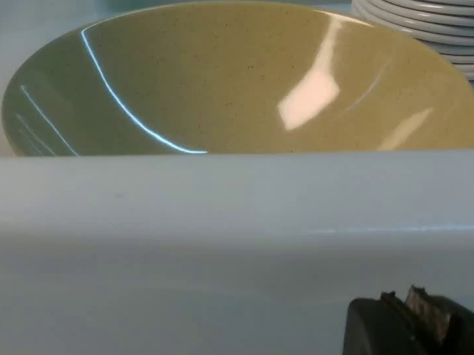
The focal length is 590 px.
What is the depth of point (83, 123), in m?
0.304
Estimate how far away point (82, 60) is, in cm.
31.7
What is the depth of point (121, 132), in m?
0.322
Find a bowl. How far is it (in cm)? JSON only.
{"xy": [221, 77], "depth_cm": 35.7}
